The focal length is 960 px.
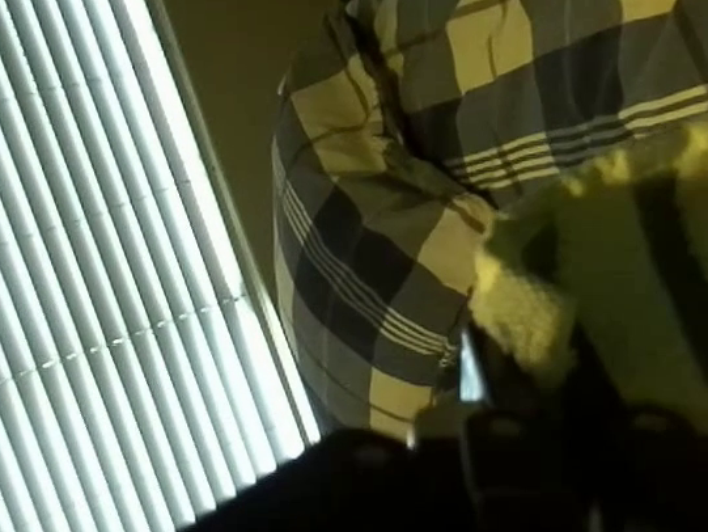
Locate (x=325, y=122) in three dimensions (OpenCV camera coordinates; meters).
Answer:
(-0.033, -0.163, 1.089)

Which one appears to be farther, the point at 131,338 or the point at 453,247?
the point at 131,338

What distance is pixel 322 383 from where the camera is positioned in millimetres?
1199

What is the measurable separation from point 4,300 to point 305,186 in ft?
2.838

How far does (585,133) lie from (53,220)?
1256 millimetres

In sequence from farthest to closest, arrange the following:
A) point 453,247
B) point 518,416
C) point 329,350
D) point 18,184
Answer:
1. point 18,184
2. point 329,350
3. point 453,247
4. point 518,416

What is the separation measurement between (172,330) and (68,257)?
0.233 m

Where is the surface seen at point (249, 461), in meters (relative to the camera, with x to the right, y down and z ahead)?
(-0.203, 0.379, 1.864)

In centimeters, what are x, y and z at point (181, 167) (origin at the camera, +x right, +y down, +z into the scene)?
(-32.8, -18.8, 182.3)

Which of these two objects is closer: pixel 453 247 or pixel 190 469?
pixel 453 247

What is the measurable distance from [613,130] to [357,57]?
470 mm

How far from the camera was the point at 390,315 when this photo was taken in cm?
102.4

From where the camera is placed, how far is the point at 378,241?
100.8 centimetres

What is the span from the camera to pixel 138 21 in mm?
1799

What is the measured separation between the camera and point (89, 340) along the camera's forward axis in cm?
177.1

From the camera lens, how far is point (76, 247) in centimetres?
176.3

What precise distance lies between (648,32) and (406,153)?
42.7 cm

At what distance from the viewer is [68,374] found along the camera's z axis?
69.26 inches

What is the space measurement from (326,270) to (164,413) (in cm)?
84.7

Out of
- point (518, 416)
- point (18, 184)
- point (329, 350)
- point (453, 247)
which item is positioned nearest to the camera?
point (518, 416)

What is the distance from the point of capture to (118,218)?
1787 mm

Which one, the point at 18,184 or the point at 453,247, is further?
the point at 18,184

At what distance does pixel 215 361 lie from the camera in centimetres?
184.2
